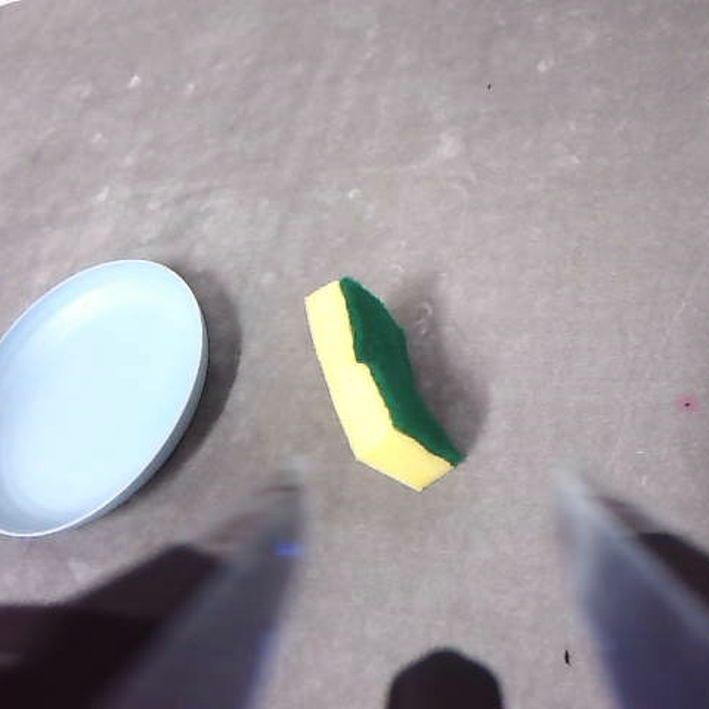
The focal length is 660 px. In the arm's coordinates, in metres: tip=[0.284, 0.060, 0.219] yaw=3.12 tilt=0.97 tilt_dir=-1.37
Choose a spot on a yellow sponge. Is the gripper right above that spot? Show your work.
Yellow sponge: pixel (375, 381)
Spot straight below the gripper: (571, 644)
Error right in the image ≈ -0.071 m
Error up in the image ≈ 0.107 m
Image right, in the arm's axes = (cos(yaw), sin(yaw)) = (cos(3.12), sin(3.12)) = (-1.000, 0.022)
Image up, in the arm's axes = (-sin(yaw), cos(yaw)) = (-0.022, -1.000)
Move = error right × image right + error up × image up = -0.071 × (-1.000, 0.022) + 0.107 × (-0.022, -1.000) = (0.069, -0.109) m
Goal = tip + move = (0.284, 0.060) + (0.069, -0.109) = (0.353, -0.049) m
Distance to move = √(0.069² + (-0.109)²) = 0.129 m
Lined up (within 0.02 m)? 0.129 ≥ 0.02, so no
